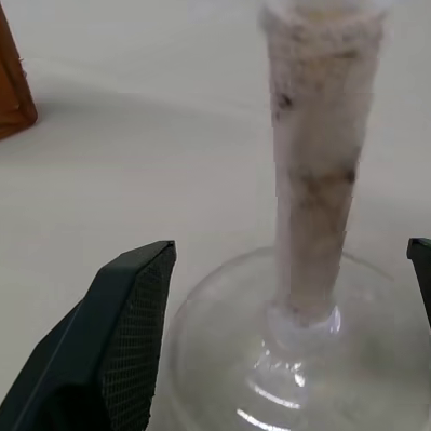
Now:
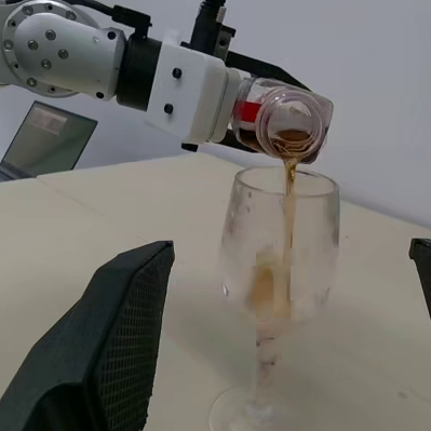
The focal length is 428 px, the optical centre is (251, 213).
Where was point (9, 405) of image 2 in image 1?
on the gripper
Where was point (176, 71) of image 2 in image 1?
out of view
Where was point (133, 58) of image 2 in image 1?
out of view
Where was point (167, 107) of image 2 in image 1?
out of view
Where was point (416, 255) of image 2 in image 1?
on the gripper
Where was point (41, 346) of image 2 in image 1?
on the gripper
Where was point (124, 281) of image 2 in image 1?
on the gripper
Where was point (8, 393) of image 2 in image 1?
on the gripper
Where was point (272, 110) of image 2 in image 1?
out of view
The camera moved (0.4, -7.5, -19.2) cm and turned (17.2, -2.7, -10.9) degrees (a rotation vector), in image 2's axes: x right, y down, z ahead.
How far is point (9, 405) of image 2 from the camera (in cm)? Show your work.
Match in image 1: it moves with the camera, so can't triangulate
Depth ≈ 5.6 cm
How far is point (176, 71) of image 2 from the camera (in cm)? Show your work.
Match in image 1: out of view, so can't triangulate
Depth ≈ 22.1 cm
